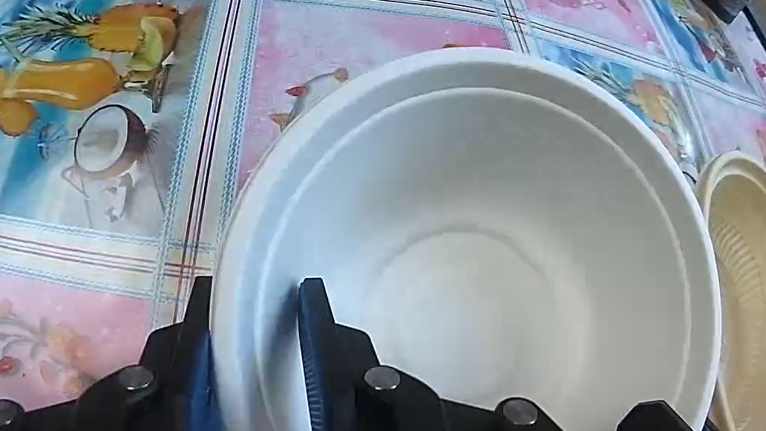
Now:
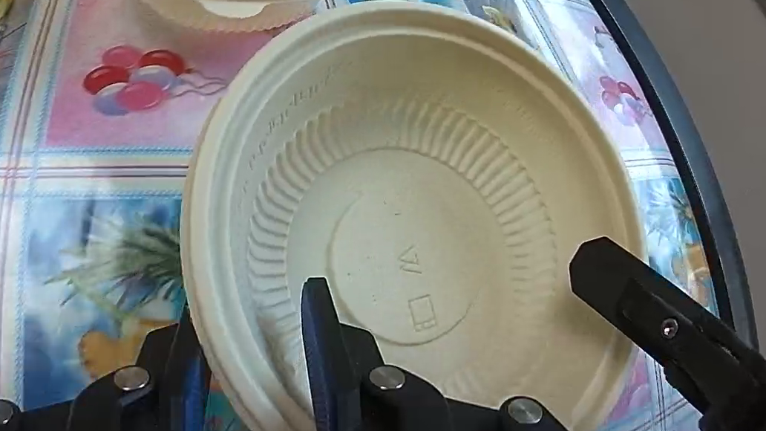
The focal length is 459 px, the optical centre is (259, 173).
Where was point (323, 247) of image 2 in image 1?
out of view
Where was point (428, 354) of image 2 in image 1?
out of view
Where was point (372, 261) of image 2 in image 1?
out of view
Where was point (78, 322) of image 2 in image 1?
out of view
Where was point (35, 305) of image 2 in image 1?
out of view
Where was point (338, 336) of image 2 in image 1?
on the gripper
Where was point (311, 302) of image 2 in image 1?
on the gripper
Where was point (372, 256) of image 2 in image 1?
out of view
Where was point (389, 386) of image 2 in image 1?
on the gripper
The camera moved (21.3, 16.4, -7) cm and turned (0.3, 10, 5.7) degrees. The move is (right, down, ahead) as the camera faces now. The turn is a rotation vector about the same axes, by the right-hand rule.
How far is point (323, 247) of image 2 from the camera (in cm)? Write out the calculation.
Match in image 1: out of view, so can't triangulate
Estimated depth: about 14.5 cm
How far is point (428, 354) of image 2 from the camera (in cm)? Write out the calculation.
Match in image 1: out of view, so can't triangulate
Estimated depth: about 13.4 cm
